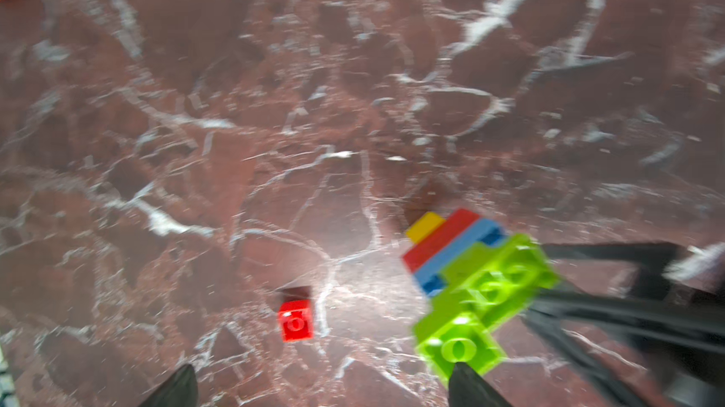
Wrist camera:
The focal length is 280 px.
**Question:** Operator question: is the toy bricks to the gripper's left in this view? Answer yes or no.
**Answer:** no

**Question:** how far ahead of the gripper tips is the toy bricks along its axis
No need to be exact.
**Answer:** 0.07 meters

